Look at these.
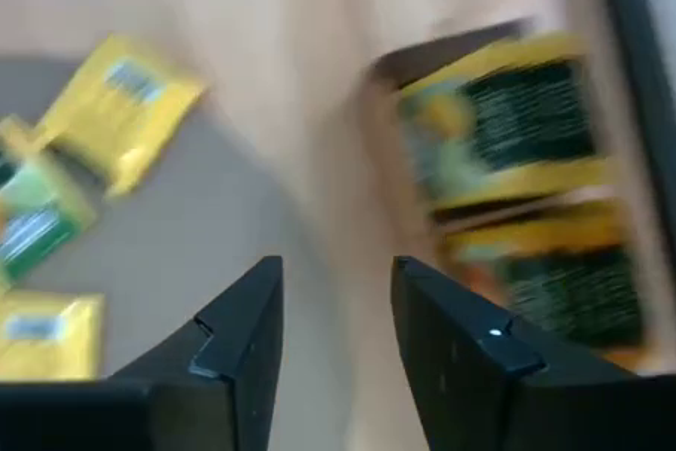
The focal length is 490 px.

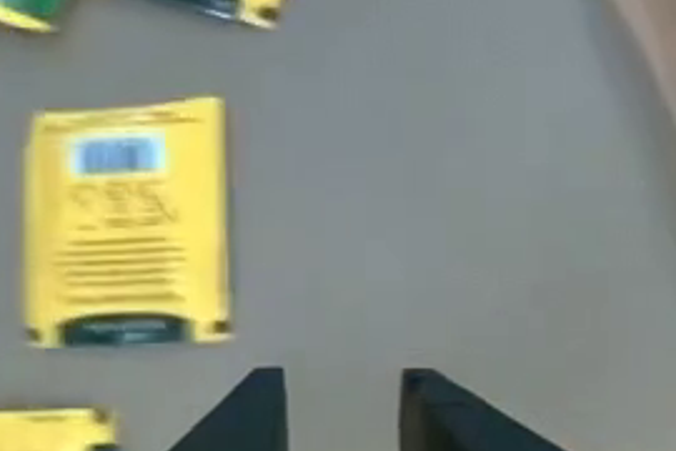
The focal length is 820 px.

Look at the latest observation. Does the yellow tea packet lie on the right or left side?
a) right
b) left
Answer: b
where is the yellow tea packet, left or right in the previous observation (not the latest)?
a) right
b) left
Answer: b
